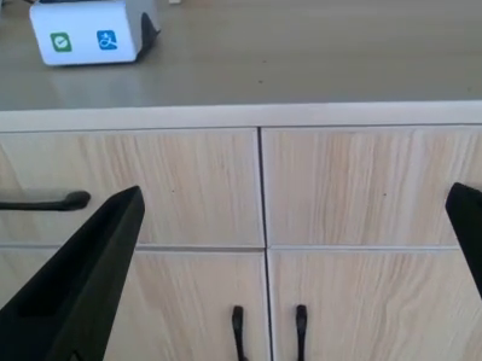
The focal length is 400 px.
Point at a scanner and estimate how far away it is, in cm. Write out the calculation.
Position in the image: (91, 29)
Edge pixels: (34, 31), (158, 31)
Apparent span = 158 - 34 = 124 px
True span ≈ 11.6 cm
Depth = focal length * true span / apparent span = 400 * 11.6 / 124 = 37.4 cm
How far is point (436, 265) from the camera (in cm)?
39.4
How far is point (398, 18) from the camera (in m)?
0.45
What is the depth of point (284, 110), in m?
0.29
